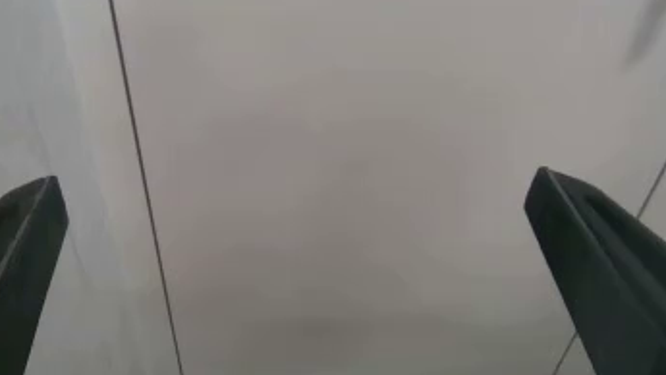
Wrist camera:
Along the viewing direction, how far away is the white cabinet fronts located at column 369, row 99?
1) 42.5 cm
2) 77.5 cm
1)
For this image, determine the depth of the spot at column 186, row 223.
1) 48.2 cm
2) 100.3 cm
1)
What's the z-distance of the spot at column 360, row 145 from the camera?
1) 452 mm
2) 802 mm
1)
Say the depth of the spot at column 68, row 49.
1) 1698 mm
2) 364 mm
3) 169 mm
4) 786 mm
2)
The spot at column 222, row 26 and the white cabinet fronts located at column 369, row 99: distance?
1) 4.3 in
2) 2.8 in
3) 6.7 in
1)
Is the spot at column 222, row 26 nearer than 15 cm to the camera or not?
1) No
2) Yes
1)
